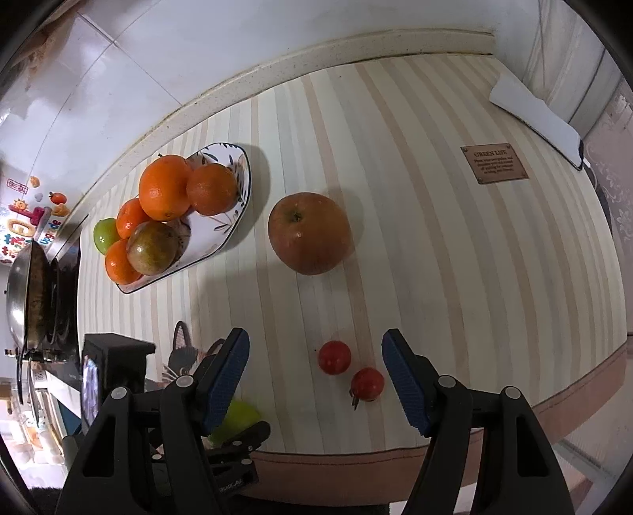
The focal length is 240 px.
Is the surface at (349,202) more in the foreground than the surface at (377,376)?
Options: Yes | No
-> No
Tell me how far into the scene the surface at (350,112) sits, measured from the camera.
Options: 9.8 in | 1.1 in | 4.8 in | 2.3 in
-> 9.8 in
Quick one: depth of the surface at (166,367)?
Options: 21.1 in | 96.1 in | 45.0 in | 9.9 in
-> 9.9 in
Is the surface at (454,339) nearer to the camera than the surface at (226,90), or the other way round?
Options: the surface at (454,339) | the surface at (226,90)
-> the surface at (454,339)
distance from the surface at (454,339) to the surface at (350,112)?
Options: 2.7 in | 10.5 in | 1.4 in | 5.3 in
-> 10.5 in
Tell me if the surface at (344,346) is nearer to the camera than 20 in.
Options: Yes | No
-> Yes
